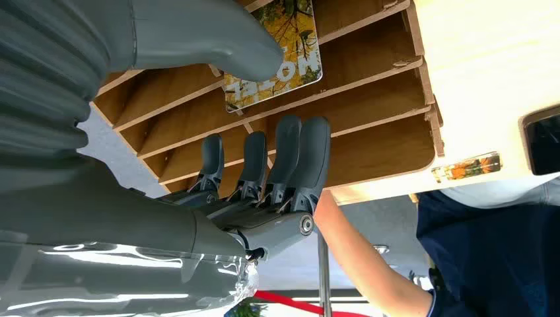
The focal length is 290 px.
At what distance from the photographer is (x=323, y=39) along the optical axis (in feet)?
0.375

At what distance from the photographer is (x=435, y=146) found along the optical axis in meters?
0.136

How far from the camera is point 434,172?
1.018 feet
